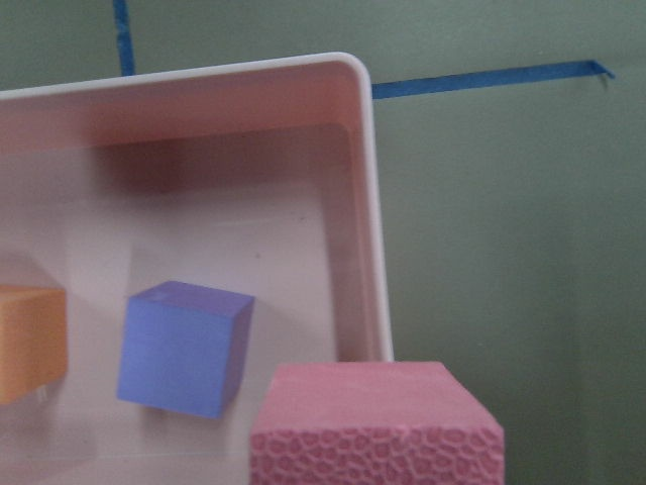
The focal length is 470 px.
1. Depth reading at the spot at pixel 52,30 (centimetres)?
32.5 cm
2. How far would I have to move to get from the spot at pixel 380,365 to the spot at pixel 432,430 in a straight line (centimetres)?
4.5 cm
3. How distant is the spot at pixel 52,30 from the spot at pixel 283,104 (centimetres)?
18.9 cm
